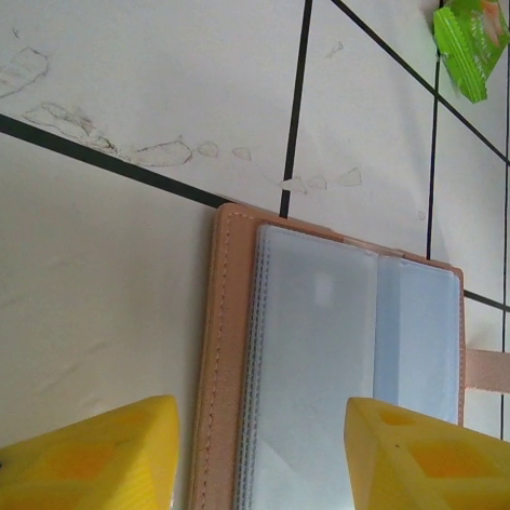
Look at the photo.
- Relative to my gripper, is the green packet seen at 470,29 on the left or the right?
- Right for the green packet seen at 470,29.
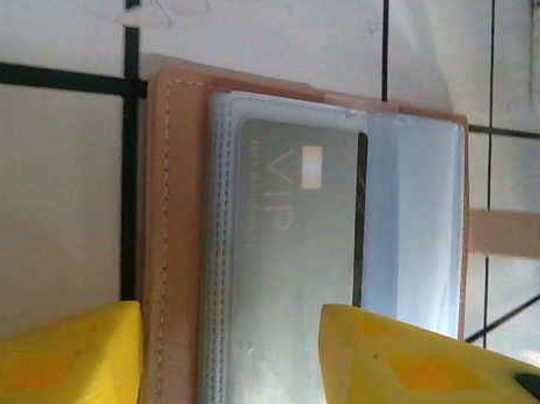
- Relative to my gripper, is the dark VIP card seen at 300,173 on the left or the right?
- Right for the dark VIP card seen at 300,173.
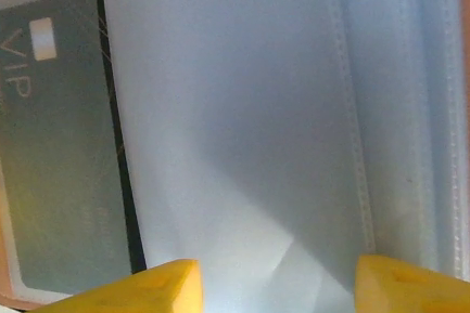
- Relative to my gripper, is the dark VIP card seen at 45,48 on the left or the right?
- Left for the dark VIP card seen at 45,48.
